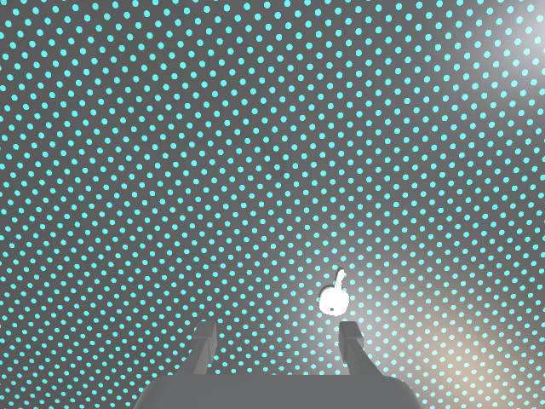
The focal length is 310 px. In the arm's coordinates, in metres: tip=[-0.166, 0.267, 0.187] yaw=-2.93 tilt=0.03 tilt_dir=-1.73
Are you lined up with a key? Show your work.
Key: at (335, 297)
Spot straight below the gripper: (275, 261)
Error right in the picture: about 0.057 m
Error up in the picture: about -0.036 m
Picture right, in the arm's axes = (cos(yaw), sin(yaw)) = (cos(-2.93), sin(-2.93)) = (-0.978, -0.210)
Picture up, in the arm's axes = (-sin(yaw), cos(yaw)) = (0.210, -0.978)
Move = error right * picture right + error up * picture up = 0.057 * (-0.978, -0.210) + (-0.036) * (0.210, -0.978) = (-0.063, 0.023) m
Goal = tip + move = (-0.166, 0.267) + (-0.063, 0.023) = (-0.229, 0.290) m
Length of the move = sqrt((-0.063)^2 + 0.023^2) = 0.067 m
Lined up (within 0.02 m)? 0.067 >= 0.02, so no
